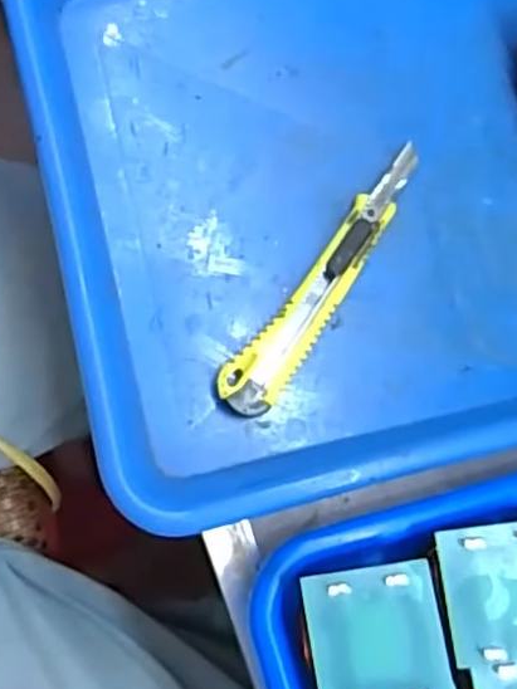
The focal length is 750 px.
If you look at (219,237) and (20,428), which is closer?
(219,237)

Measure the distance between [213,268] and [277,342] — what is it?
43mm

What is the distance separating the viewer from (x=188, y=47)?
1.086ft

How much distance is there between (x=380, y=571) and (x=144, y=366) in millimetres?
122

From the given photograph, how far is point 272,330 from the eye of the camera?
12.17 inches

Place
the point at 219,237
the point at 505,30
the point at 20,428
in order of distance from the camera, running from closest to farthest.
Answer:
the point at 219,237
the point at 505,30
the point at 20,428

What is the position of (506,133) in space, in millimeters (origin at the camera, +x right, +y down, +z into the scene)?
(113, -97, 353)

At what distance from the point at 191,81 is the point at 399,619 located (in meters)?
0.235

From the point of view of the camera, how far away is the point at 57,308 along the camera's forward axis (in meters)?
0.433

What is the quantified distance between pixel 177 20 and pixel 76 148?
7.7 centimetres

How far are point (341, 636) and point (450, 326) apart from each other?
0.144 m

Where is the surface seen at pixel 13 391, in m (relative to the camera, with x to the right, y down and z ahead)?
(-0.147, 0.028, 0.437)

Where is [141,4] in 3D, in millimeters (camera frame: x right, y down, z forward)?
(-53, -152, 330)

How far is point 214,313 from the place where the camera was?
1.033ft

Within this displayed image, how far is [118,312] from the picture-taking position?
0.309 meters

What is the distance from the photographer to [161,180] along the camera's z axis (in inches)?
12.65

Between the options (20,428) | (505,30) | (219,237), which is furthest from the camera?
(20,428)

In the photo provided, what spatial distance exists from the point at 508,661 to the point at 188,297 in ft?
0.595

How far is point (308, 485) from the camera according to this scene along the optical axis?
0.288 m

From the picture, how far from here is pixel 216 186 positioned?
326 millimetres

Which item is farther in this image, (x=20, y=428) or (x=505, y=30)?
(x=20, y=428)

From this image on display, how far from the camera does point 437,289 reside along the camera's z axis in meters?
0.337
